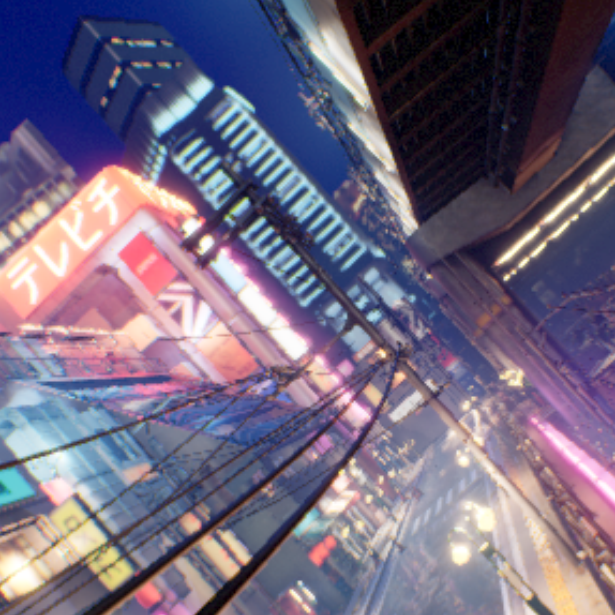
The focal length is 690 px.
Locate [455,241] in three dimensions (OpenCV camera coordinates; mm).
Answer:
(5857, -2476, 26372)

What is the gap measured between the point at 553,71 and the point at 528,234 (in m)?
12.7

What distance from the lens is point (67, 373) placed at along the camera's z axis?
36.5m

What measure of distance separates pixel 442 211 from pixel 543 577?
1662 centimetres

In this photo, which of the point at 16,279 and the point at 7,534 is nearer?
the point at 7,534

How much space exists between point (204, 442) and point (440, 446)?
35.4 m

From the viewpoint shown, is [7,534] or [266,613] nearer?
[7,534]

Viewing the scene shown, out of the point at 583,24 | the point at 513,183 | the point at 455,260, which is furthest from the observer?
the point at 455,260

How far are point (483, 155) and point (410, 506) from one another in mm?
23386

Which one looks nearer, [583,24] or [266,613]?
[583,24]

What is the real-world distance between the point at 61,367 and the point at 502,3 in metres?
30.3

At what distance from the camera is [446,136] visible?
2069cm

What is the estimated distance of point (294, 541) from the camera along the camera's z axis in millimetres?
28379

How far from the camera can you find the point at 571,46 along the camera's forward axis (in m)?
15.0

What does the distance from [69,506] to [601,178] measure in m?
34.6

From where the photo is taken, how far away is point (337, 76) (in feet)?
47.8

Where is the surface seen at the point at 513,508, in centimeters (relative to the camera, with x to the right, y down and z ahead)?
(614, 598, 1916)

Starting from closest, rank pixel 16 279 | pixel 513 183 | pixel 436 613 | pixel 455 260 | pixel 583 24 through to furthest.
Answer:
pixel 583 24 → pixel 436 613 → pixel 513 183 → pixel 455 260 → pixel 16 279

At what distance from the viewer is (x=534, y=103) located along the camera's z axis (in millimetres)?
17092

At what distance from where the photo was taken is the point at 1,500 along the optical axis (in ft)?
55.2

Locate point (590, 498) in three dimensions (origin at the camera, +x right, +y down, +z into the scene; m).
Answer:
(4.94, 3.32, 11.10)

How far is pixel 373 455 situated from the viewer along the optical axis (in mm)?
52607

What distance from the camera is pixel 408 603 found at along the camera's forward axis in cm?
2009
